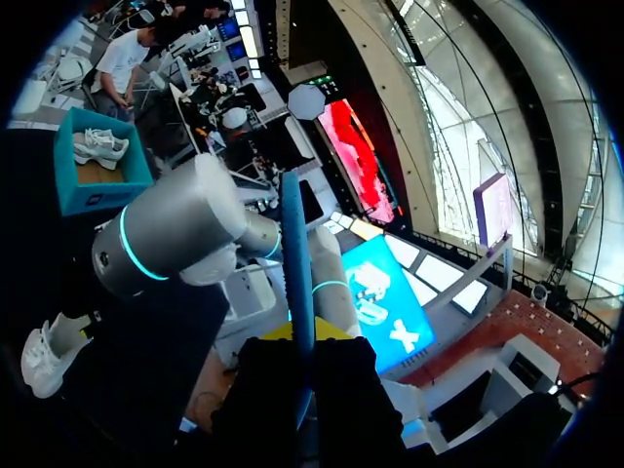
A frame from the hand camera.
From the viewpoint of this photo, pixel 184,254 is 0.17 meters away.
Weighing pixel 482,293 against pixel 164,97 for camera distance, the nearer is pixel 164,97.
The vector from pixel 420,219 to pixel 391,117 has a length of 3.31 meters.
